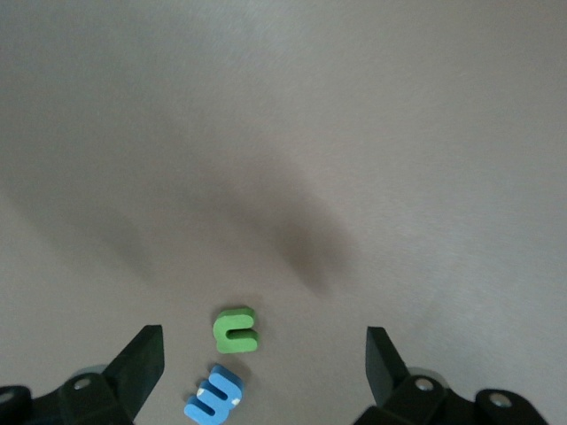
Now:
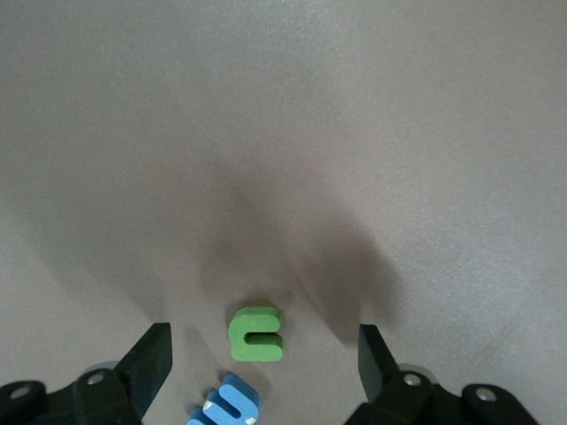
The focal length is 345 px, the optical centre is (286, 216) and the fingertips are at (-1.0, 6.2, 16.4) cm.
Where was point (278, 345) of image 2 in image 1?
[254, 338]
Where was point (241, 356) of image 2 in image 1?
[224, 349]
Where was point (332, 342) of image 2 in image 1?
[297, 332]
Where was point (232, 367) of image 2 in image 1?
[218, 359]
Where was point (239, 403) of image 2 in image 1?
[226, 387]
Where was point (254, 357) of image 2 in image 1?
[235, 349]
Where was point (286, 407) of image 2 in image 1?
[264, 388]
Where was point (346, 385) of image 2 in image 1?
[310, 366]
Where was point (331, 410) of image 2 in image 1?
[300, 388]
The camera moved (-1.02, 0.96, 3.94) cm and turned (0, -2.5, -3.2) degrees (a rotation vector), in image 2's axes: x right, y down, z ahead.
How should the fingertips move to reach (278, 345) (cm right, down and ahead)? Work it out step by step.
Same point in image 1: (254, 338)
Lens distortion: small
Without the rotation = (254, 338) rotated by (0, 2.5, 3.2) degrees = (262, 336)
Parallax in x = 262 - 278 = -16 px
Pixels from centre = 262 - 286 = -24 px
Depth = (focal length × move right - pixels from centre × move ahead) / parallax = (345 × (-1.02) - (-24) × 3.94) / (-16) = (-351.9 - (-94.56)) / (-16) = -257.34 / (-16) = 16.1 cm
Right of the camera = (x - centre x) × depth / focal length = (278 - 286) × 16.1 / 345 = -0.4 cm
Down from the camera = (y - centre y) × depth / focal length = (345 - 216) × 16.1 / 345 = 6.0 cm
From the fingertips = (right, down, depth) - fingertips = (-0.4, 6.0, 16.1) - (-1.0, 6.2, 16.4) = (0.6, -0.2, -0.3) cm
Between the fingers? yes
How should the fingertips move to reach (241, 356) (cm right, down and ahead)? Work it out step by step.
Same point in image 1: (224, 349)
Lens distortion: small
Without the rotation = (224, 349) rotated by (0, 2.5, 3.2) degrees = (232, 345)
Parallax in y = 345 - 356 = -11 px
Pixels from centre = 345 - 216 = 129 px
Depth = (focal length × move down - pixels from centre × move ahead) / parallax = (345 × 0.96 - 129 × 3.94) / (-11) = (331.2 - 508.26) / (-11) = -177.06 / (-11) = 16.1 cm
Right of the camera = (x - centre x) × depth / focal length = (241 - 286) × 16.1 / 345 = -2.1 cm
Down from the camera = (y - centre y) × depth / focal length = (356 - 216) × 16.1 / 345 = 6.5 cm
From the fingertips = (right, down, depth) - fingertips = (-2.1, 6.5, 16.1) - (-1.0, 6.2, 16.4) = (-1.1, 0.3, -0.3) cm
Between the fingers? yes
